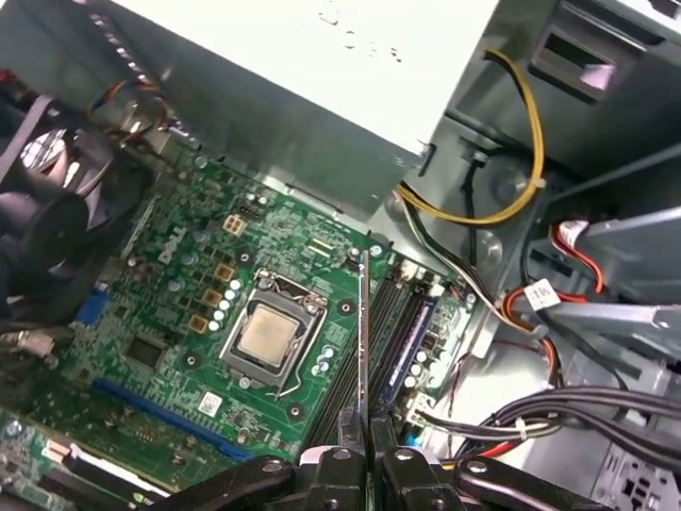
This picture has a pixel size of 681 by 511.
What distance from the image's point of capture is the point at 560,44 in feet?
0.516

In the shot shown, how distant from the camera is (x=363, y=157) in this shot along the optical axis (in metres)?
0.174

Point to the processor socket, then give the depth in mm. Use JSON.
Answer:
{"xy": [272, 335], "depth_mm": 272}

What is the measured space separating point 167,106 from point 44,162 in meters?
0.089

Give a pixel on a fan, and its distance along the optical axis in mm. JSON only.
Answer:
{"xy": [43, 234], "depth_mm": 169}

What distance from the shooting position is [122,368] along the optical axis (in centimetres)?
27.0

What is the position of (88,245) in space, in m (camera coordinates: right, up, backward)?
(-0.132, 0.008, -0.221)

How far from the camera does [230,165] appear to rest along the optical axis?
0.287 meters

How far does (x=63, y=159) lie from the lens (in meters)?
0.172

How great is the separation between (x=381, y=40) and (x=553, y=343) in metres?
0.217

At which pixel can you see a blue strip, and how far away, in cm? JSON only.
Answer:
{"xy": [412, 340], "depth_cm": 26.3}

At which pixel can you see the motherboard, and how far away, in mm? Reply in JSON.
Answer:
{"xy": [160, 308], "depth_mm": 275}

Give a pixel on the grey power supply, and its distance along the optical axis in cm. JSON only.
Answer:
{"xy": [319, 85], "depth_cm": 14.7}

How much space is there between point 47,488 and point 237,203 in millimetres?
209

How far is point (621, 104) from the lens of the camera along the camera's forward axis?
0.211 metres

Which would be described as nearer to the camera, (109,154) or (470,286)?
(109,154)

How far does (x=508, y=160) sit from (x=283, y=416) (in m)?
0.241

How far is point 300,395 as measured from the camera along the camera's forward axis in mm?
276

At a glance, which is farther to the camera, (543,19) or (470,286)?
(470,286)

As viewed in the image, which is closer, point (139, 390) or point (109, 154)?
point (109, 154)

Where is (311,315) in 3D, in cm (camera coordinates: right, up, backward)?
(-1.8, -3.6, -27.7)

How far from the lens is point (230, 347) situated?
0.890 feet
